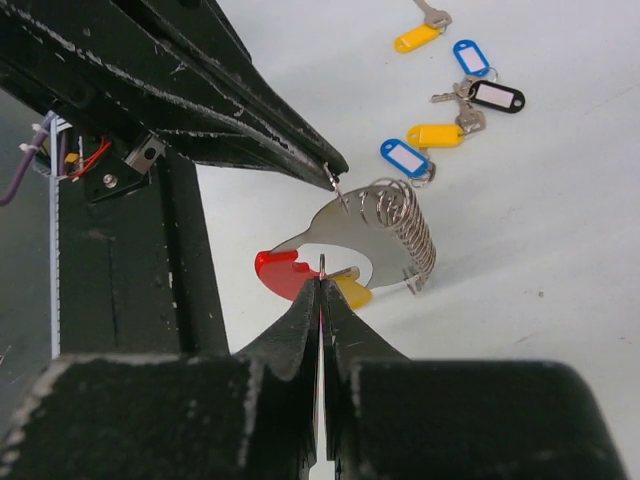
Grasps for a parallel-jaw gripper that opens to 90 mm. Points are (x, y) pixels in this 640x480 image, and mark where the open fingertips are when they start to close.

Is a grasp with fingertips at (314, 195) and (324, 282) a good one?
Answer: Yes

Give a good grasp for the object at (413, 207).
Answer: [[334, 179], [349, 292]]

